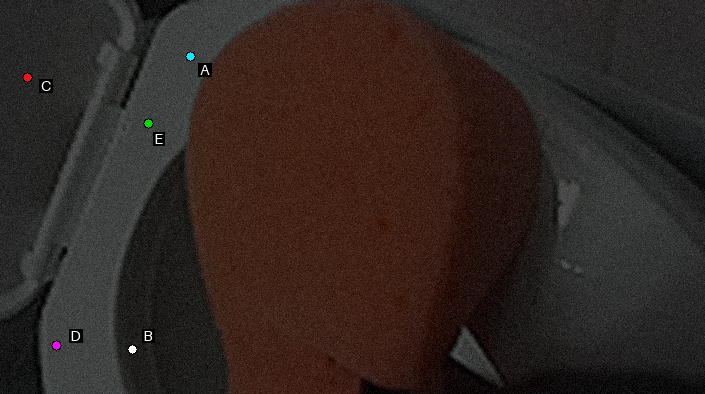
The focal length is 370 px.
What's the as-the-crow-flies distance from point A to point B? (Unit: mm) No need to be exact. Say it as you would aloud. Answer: Two hundred twenty-five millimetres
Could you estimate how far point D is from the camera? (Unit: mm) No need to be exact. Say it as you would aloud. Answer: Two hundred ninety-one millimetres
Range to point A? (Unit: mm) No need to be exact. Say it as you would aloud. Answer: Two hundred fifty-two millimetres
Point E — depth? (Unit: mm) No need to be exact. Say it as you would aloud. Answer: Two hundred seventy-three millimetres
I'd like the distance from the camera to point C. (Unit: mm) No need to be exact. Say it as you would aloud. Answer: Two hundred sixty-two millimetres
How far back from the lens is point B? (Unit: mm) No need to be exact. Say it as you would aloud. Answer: Two hundred eighty-two millimetres
